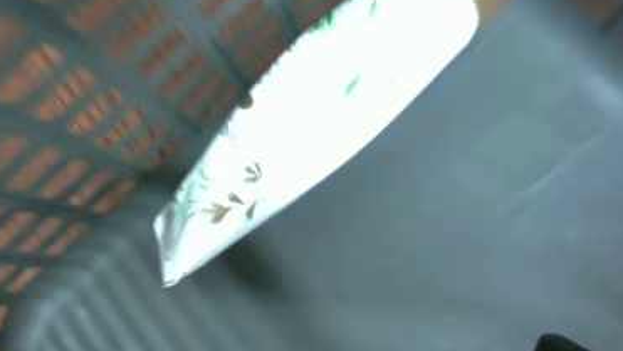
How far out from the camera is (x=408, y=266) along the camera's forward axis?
28.5 centimetres

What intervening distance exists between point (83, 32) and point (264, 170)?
100 millimetres

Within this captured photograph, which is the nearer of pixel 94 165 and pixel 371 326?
pixel 94 165

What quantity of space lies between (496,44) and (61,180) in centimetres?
22.3

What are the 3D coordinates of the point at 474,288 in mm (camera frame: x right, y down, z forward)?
(78, 55, 281)

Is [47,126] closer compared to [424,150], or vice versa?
[47,126]

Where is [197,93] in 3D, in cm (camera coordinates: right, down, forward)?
(-5.5, -3.9, 25.5)

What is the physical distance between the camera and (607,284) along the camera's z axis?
275 mm

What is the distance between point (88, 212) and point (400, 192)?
0.162 m

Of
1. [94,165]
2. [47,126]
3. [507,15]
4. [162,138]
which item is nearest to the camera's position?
[47,126]

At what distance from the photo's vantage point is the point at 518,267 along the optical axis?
11.03 inches

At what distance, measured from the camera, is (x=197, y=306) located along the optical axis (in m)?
0.292

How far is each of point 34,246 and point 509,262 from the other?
23.6 cm

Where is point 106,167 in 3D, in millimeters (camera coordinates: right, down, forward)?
(-98, -4, 249)

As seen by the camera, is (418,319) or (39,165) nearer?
(39,165)

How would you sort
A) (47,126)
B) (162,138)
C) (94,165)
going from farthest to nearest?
(162,138), (94,165), (47,126)

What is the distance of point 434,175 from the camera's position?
28.9 cm

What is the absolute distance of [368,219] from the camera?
289 mm

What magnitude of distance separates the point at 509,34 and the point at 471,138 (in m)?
0.056

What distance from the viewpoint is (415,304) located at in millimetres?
283

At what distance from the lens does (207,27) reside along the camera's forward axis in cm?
22.0

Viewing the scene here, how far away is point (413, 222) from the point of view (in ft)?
0.942

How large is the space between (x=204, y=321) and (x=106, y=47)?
0.163 metres
